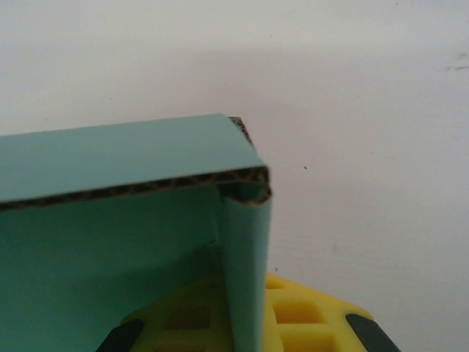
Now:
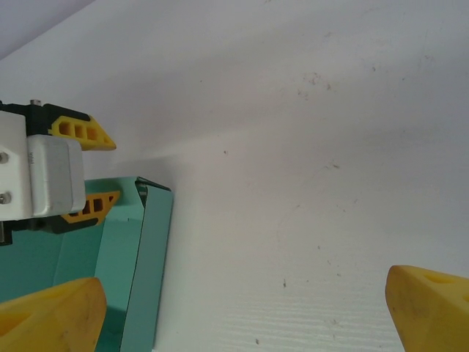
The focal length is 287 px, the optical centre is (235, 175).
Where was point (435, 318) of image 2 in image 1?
on the gripper
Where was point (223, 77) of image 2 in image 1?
[364, 180]
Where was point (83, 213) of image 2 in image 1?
moved
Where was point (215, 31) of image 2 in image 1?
[335, 80]
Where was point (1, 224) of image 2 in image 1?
moved
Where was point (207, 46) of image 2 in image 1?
[317, 102]
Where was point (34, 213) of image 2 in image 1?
moved
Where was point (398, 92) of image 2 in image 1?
out of view
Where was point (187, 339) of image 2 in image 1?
out of view
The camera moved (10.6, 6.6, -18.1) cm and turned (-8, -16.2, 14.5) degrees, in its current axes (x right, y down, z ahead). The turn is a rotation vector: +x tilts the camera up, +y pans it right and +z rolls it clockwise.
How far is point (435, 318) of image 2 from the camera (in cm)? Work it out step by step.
Match in image 1: it moves with the camera, so can't triangulate
Estimated depth ~ 7.1 cm
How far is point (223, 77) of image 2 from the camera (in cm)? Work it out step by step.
Match in image 1: (364, 180)
Lens distortion: small
With the camera's turn undone = (364, 180) rotated by (8, 16.2, -14.5) degrees = (473, 85)
Shift in x = 473 - 223 = 250 px
Pixels from centre = 473 - 235 = 238 px
Depth = (focal length * move right - pixels from centre * move ahead) / shift = (287 * 10.6 - 238 * (-18.1)) / 250 = (3042.2 - (-4307.8)) / 250 = 7350 / 250 = 29.4 cm
